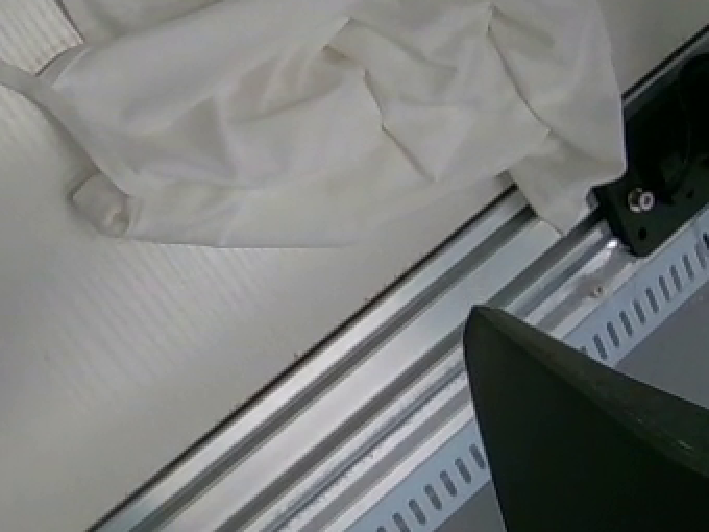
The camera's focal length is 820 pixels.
What is the distance between the camera and the spot at pixel (620, 240)?
(1) 48.4 centimetres
(2) 68.9 centimetres
1

Please report the distance between the lens and the spot at pixel (376, 132).
(1) 39.2 centimetres
(2) 24.0 centimetres
1

How distant is the spot at pixel (509, 387) from the spot at pixel (30, 197)?
(1) 104.2 centimetres
(2) 51.2 centimetres
(3) 12.4 centimetres
(4) 25.1 centimetres
4

In the actual world, the spot at pixel (290, 380) is how far from the spot at pixel (140, 499)?
(1) 8.9 centimetres
(2) 5.4 centimetres
1

Am I right that the spot at pixel (111, 259) is closer to the camera than the spot at pixel (509, 387), or not?
(1) No
(2) Yes
1

